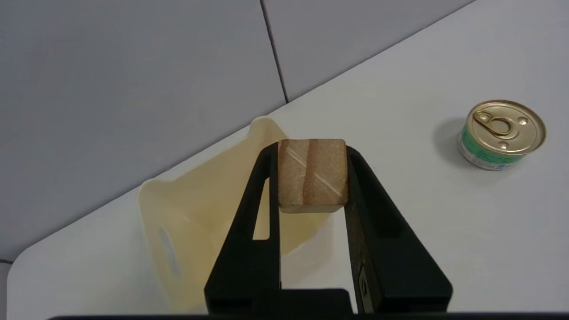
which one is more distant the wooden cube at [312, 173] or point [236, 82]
Point [236, 82].
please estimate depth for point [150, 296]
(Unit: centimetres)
29.7 cm.
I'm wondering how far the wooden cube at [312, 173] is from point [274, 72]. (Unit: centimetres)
25.7 cm.
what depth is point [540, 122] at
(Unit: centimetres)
27.6 cm.
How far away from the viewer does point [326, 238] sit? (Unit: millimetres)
294 mm.
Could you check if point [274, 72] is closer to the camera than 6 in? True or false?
False.
